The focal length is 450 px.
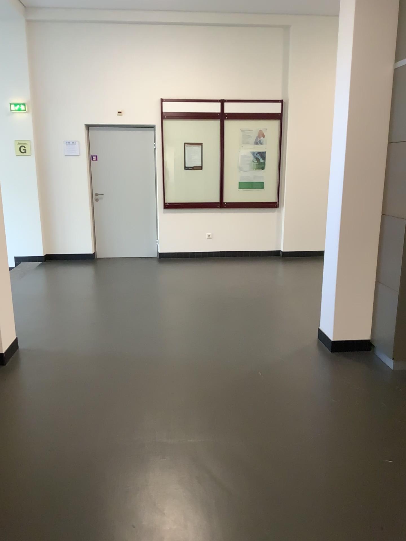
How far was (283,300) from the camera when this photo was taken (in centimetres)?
484

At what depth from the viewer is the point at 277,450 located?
2330 millimetres

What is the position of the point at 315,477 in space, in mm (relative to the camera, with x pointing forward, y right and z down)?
(2125, 524, 985)

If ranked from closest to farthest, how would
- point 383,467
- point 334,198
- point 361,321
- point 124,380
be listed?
point 383,467, point 124,380, point 334,198, point 361,321

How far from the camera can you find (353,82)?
3117 millimetres

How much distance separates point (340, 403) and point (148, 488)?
133cm

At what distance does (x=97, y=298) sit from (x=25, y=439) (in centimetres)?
258

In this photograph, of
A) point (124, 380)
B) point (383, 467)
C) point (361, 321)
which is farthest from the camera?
point (361, 321)

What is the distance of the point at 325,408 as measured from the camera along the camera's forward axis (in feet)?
8.98

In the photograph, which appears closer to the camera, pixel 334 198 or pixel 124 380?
pixel 124 380

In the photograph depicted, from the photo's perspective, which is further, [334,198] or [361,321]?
[361,321]

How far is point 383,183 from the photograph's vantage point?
3.29 metres

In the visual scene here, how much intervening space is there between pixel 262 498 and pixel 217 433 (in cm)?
54

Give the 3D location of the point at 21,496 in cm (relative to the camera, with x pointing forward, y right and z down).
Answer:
(201, -81, 101)

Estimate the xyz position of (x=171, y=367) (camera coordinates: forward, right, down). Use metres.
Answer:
(3.26, -0.24, 0.72)

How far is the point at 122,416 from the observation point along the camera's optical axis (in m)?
2.63

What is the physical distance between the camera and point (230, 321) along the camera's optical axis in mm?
4223

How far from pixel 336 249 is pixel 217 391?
1379 mm

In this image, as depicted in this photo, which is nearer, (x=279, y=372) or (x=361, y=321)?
(x=279, y=372)

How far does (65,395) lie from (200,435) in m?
0.96

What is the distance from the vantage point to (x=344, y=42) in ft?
10.1

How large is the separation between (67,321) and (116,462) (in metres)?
2.19

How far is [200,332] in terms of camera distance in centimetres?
396
